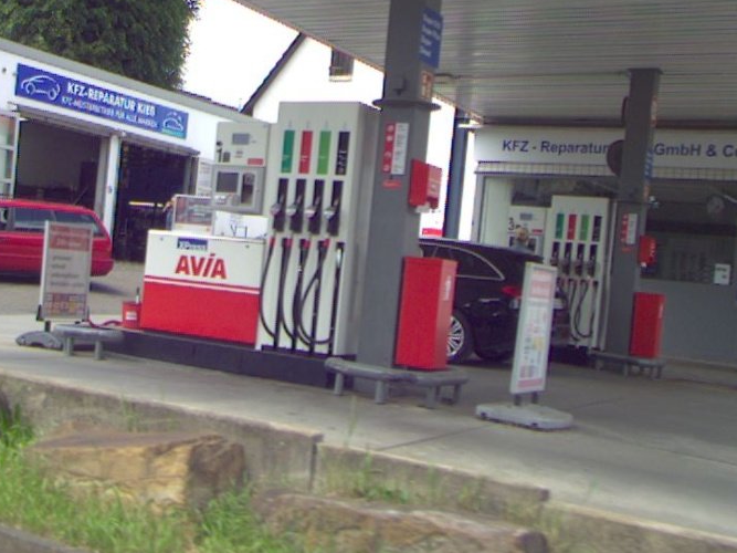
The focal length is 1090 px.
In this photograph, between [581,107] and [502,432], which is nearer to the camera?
[502,432]

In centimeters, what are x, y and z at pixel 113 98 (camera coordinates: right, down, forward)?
(-649, -434, 2700)

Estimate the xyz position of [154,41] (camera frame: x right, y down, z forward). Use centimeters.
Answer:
(-766, -804, 3808)

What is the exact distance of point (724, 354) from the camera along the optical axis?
718 inches

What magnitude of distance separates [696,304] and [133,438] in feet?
48.8

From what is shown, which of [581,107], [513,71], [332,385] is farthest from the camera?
[581,107]

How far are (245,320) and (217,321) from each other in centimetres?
28

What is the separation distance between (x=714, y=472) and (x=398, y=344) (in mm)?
2441

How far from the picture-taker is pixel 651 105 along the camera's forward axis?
15.1 meters

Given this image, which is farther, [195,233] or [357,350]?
[195,233]

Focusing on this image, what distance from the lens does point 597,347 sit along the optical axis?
1519 centimetres

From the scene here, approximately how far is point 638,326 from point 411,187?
7.34 m

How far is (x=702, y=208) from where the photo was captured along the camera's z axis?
2345 cm

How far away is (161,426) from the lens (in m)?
5.10

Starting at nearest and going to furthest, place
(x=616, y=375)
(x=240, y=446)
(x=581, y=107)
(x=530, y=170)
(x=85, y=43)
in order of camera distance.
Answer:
1. (x=240, y=446)
2. (x=616, y=375)
3. (x=581, y=107)
4. (x=530, y=170)
5. (x=85, y=43)

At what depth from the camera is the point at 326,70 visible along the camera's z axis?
3435 centimetres

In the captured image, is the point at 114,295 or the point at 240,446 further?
the point at 114,295

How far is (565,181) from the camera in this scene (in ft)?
68.6

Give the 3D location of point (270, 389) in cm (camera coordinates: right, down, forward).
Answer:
(-76, 82, 822)

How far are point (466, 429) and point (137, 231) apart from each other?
30.0 meters

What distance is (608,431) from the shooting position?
829 cm

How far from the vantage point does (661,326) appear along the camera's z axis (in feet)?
49.1

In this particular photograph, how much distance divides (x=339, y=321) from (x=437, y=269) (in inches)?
32.8
